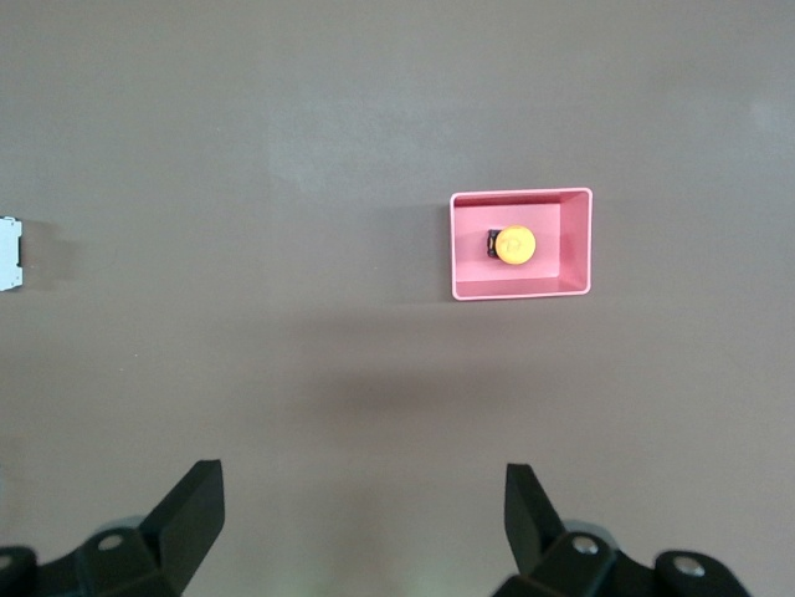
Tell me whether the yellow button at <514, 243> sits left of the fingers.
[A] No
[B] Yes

A

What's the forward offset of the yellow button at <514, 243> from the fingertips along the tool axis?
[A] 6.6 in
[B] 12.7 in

B

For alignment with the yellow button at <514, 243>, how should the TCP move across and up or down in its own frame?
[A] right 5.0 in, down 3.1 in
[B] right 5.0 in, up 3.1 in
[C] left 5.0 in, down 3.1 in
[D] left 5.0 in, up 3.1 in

B

